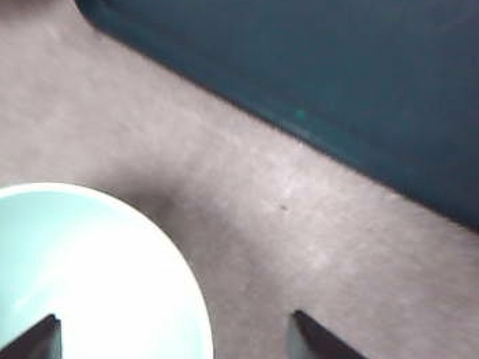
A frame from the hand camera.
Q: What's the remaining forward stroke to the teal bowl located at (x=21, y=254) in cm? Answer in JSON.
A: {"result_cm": 11.6}
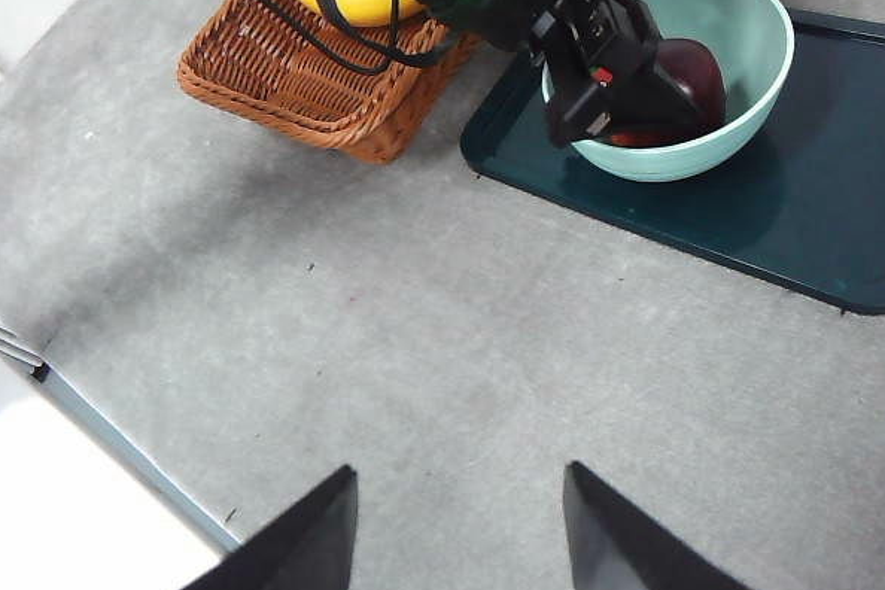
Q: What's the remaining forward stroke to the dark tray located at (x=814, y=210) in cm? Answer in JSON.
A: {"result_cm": 22.6}
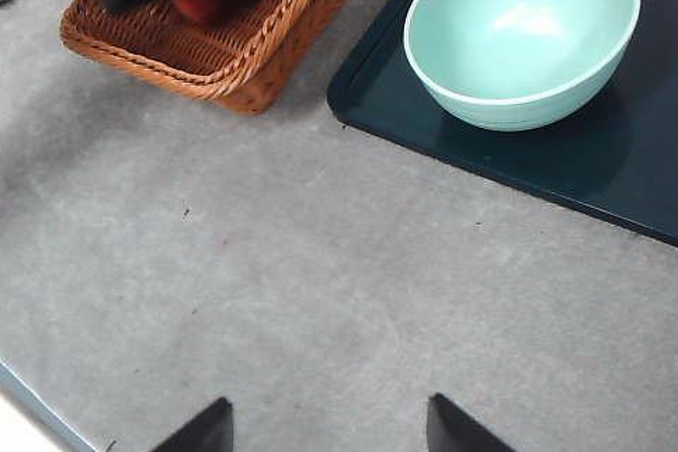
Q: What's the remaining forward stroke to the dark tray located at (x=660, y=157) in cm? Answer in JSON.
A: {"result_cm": 22.8}
